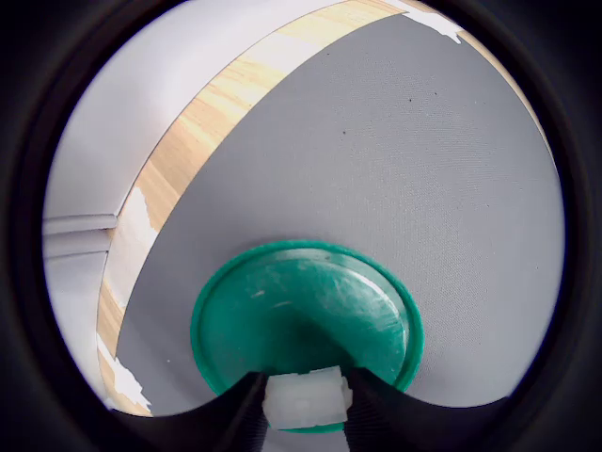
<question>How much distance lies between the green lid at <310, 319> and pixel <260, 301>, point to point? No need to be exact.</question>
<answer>Around 2 centimeters</answer>
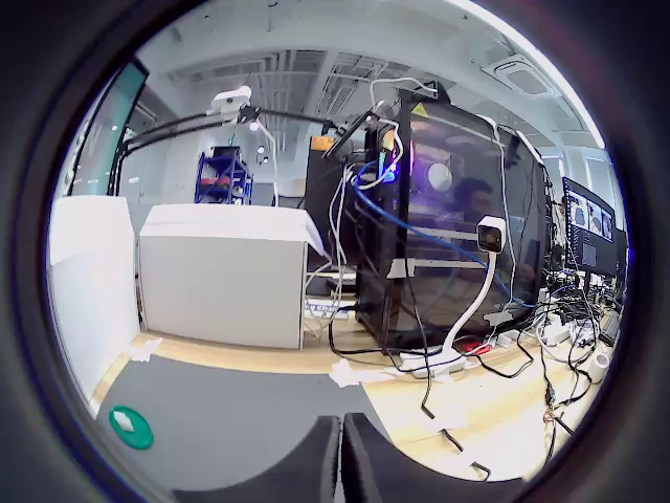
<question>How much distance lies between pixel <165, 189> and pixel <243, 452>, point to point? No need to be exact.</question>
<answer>Around 479 centimeters</answer>
